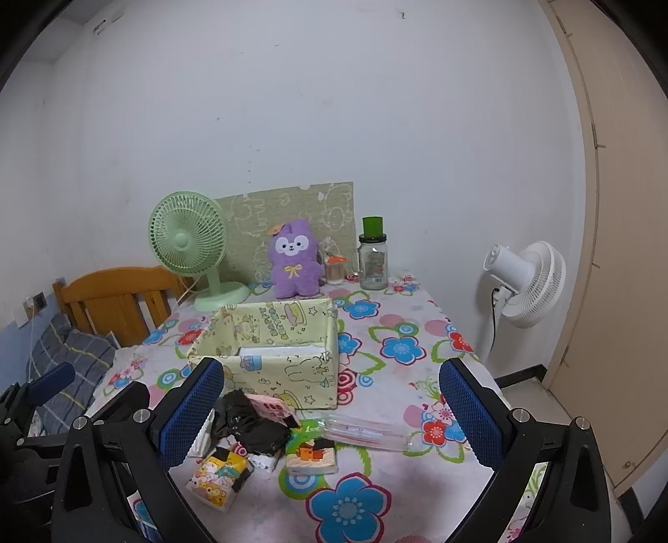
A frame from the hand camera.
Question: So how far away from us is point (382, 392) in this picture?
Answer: About 34.3 cm

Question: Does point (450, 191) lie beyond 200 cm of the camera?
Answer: No

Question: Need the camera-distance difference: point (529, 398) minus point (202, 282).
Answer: About 16.2 cm

